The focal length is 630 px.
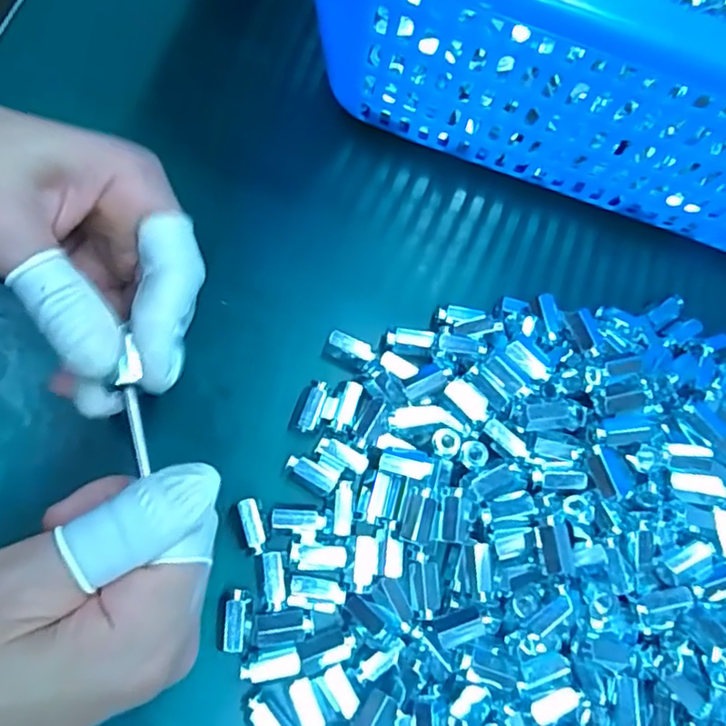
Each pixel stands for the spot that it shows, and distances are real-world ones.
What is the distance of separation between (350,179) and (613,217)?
0.13m

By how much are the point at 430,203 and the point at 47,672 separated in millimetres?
267

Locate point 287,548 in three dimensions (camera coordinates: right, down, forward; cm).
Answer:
(-2.9, 7.2, 24.3)

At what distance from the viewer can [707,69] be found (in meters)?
0.18

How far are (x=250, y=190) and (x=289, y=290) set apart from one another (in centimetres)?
5.5

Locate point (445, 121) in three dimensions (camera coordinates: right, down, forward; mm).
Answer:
(37, -107, 276)

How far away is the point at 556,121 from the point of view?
0.25 m

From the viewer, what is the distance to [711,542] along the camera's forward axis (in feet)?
0.79

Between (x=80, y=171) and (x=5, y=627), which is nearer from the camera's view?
(x=5, y=627)

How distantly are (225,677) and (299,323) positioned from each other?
0.14 meters

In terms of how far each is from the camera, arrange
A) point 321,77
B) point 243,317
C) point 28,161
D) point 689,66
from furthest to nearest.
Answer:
point 321,77, point 243,317, point 28,161, point 689,66

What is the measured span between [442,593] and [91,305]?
0.545 feet

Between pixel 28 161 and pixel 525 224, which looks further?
pixel 525 224

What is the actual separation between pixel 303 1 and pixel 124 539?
0.25 m

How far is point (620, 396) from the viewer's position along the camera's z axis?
25.5 centimetres

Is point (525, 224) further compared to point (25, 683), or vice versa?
point (525, 224)

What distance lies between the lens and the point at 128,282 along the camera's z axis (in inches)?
9.34

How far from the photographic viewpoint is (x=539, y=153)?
0.914 feet

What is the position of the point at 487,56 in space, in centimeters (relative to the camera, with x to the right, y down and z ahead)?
(4.5, -11.2, 22.8)

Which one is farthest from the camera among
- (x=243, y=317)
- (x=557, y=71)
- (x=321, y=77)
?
(x=321, y=77)

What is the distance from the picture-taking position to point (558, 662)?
0.761 ft

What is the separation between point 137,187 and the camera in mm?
212

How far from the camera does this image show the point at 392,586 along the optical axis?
242mm
